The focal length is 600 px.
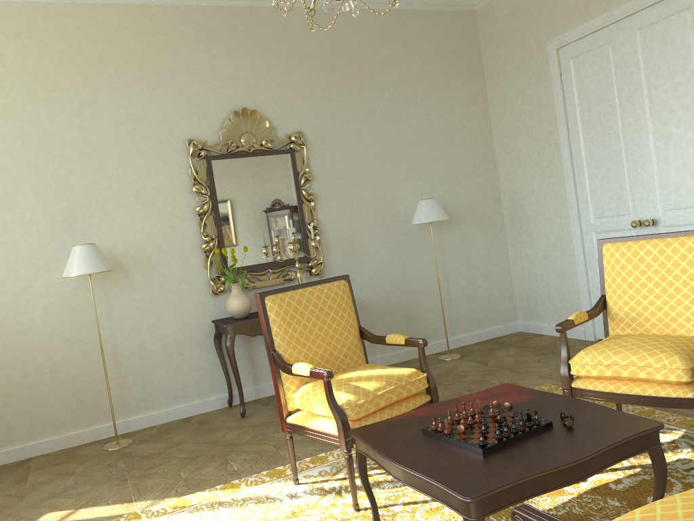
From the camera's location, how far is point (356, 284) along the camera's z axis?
5.80 metres

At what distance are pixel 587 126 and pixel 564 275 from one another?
56.3 inches

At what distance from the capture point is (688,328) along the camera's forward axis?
3136mm

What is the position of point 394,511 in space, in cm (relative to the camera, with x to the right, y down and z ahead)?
(23, 119, 284)

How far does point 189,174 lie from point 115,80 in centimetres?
94

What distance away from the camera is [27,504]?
3659mm

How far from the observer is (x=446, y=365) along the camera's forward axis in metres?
5.56

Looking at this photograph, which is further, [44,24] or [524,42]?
[524,42]

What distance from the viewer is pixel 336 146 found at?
18.8 feet

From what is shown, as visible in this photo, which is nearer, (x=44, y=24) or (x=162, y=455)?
(x=162, y=455)

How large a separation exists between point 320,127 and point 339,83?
485mm

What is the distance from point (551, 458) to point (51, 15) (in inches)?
190

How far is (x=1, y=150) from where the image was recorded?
15.1 ft

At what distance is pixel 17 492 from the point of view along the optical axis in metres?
3.88

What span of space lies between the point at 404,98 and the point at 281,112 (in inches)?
52.1

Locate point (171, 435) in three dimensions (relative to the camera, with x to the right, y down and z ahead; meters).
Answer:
(-1.36, 1.35, 4.64)

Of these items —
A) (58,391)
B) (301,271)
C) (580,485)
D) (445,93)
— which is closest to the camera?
(580,485)

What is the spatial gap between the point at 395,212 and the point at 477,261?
1101 mm

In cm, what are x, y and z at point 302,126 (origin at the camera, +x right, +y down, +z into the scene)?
(-41, -125, 561)

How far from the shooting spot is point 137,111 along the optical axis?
500cm

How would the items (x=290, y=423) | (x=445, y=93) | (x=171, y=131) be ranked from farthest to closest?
(x=445, y=93)
(x=171, y=131)
(x=290, y=423)

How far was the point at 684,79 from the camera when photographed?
448 cm

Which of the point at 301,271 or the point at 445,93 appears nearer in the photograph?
the point at 301,271
